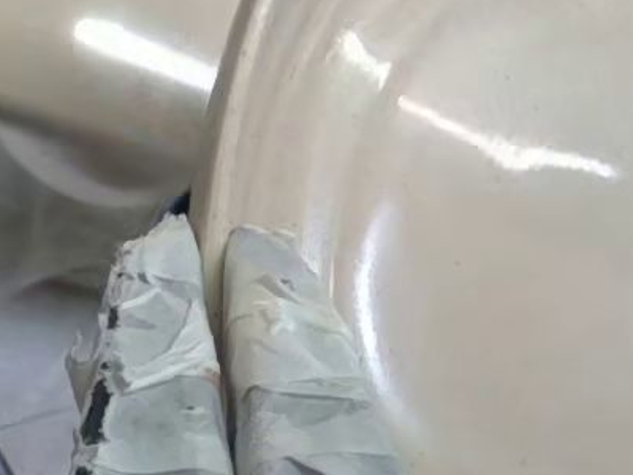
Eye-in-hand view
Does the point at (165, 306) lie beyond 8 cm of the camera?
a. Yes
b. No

a

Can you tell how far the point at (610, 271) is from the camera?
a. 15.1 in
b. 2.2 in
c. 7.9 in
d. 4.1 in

c

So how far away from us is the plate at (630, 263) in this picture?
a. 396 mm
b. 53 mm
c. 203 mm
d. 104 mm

c

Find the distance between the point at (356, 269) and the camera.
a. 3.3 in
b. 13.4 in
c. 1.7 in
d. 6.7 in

d

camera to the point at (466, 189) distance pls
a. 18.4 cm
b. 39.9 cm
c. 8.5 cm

a

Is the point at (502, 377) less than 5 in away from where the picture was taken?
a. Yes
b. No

b

